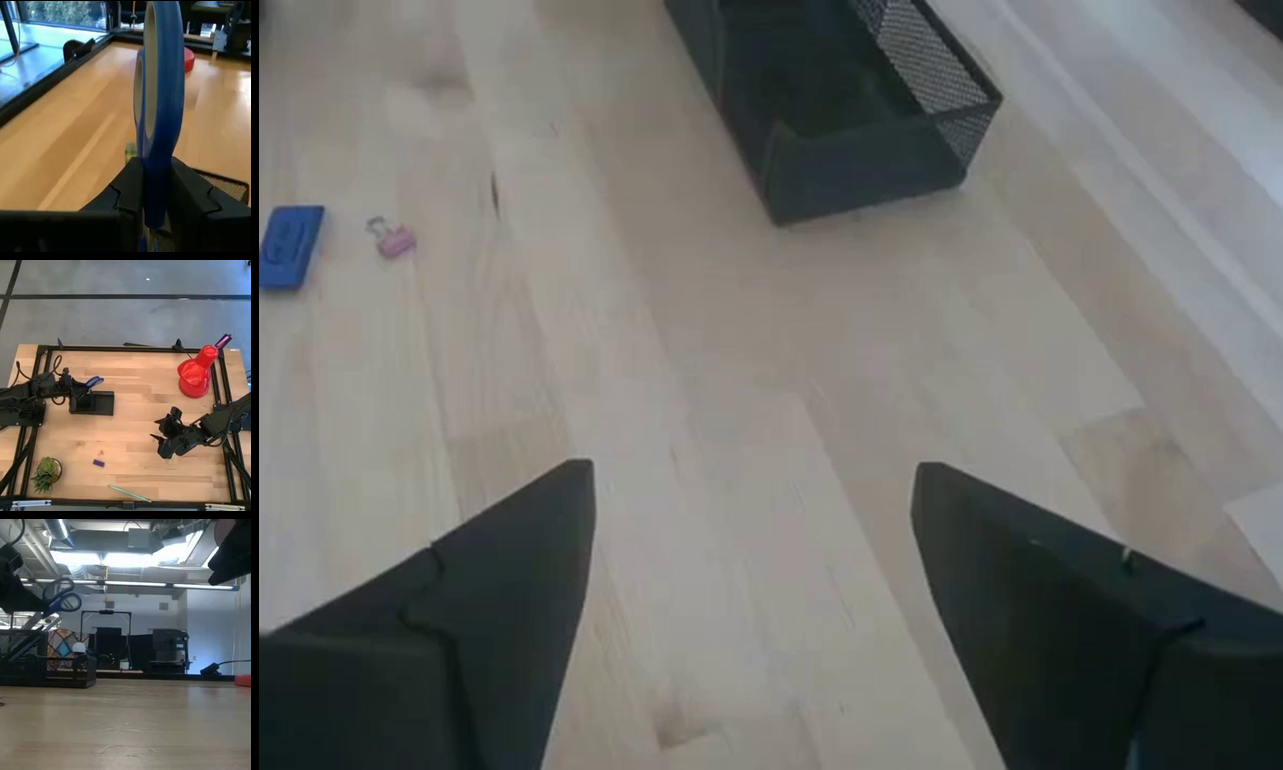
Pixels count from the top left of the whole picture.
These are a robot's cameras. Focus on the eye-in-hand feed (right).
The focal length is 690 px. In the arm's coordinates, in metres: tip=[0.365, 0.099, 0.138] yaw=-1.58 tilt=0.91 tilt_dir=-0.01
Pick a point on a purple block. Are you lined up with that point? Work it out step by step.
Purple block: pixel (287, 247)
Spot straight below the gripper: (732, 661)
Offset right in the picture ~ -0.196 m
Offset up in the picture ~ 0.171 m
Picture right, in the arm's axes = (cos(yaw), sin(yaw)) = (cos(-1.58), sin(-1.58)) = (-0.009, -1.000)
Picture up, in the arm's axes = (-sin(yaw), cos(yaw)) = (1.000, -0.009)
Move = offset right * picture right + offset up * picture up = -0.196 * (-0.009, -1.000) + 0.171 * (1.000, -0.009) = (0.173, 0.194) m
Target = tip + move = (0.365, 0.099) + (0.173, 0.194) = (0.538, 0.293) m
Length of the move = sqrt(0.173**2 + 0.194**2) = 0.260 m
Lined up (within 0.02 m)? 0.260 >= 0.02, so no
